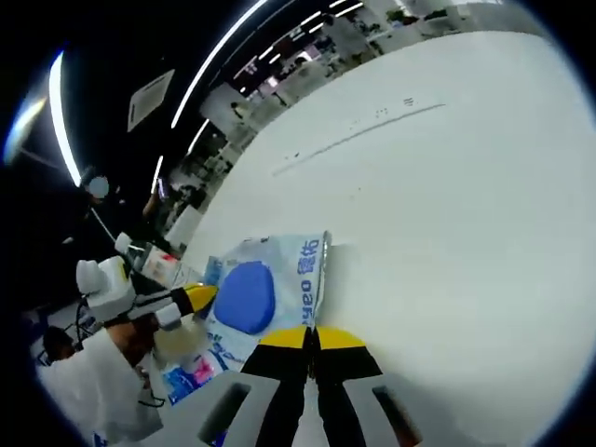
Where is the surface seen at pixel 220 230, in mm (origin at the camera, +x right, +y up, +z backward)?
(-190, 3, -399)

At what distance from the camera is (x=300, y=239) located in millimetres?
158

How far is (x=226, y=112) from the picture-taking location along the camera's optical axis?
402.6cm

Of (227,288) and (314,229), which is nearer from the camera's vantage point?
(314,229)

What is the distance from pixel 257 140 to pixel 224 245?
656 millimetres

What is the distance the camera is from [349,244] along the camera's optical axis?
146 mm

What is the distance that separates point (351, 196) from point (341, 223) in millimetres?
30

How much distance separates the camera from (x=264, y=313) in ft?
0.482

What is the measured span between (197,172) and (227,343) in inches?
208.67

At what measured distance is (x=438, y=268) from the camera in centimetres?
9.1

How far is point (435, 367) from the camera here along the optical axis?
0.207ft

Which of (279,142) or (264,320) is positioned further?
(279,142)

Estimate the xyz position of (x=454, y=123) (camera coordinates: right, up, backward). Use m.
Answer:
(0.141, 0.104, -0.127)

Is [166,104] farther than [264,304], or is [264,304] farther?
[166,104]

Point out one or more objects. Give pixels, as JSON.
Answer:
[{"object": "white sleeve", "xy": [84, 391]}]

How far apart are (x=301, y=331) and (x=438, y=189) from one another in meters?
0.128

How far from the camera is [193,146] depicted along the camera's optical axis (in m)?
4.035

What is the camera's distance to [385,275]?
0.113 metres
